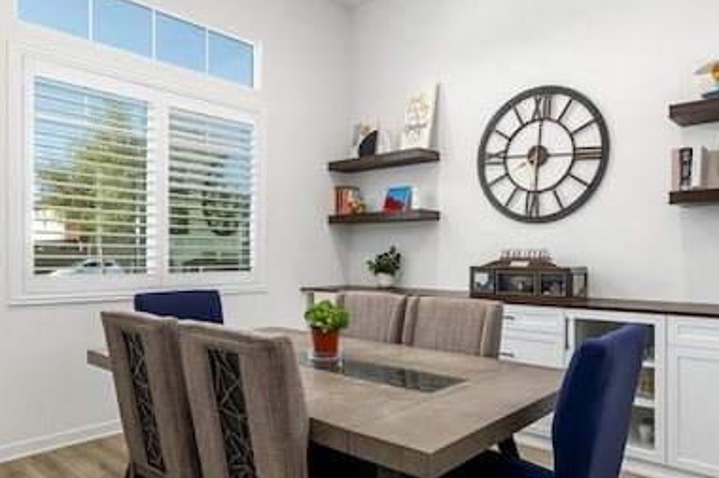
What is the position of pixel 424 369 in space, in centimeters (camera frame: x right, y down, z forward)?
(25, 51, 211)

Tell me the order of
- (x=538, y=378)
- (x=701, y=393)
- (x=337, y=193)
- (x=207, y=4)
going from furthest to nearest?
(x=337, y=193) → (x=207, y=4) → (x=701, y=393) → (x=538, y=378)

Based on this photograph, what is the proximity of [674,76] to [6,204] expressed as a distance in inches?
155

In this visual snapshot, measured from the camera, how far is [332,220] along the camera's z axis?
489 cm

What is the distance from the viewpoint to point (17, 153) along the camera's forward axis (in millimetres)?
3128

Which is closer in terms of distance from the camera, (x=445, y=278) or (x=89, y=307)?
(x=89, y=307)

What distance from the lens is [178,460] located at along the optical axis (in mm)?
1851

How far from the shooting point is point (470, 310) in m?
2.53

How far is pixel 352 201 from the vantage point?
492cm

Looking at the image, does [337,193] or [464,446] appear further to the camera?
[337,193]

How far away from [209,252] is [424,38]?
2.47m

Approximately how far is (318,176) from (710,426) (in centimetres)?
339

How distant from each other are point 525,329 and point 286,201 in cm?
225

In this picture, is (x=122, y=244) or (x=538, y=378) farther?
(x=122, y=244)

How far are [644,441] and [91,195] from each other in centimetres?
358

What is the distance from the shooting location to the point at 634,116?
11.3 ft

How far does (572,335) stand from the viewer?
317cm

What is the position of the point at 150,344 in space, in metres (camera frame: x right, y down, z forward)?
(-0.71, 0.36, 1.84)

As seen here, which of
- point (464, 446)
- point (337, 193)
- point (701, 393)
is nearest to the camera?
point (464, 446)

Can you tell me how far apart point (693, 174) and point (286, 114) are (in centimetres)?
301

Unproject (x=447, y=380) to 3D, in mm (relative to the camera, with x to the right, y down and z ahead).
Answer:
(315, 512, 1939)

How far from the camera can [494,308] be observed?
247cm

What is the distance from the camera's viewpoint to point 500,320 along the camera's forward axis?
2469 mm
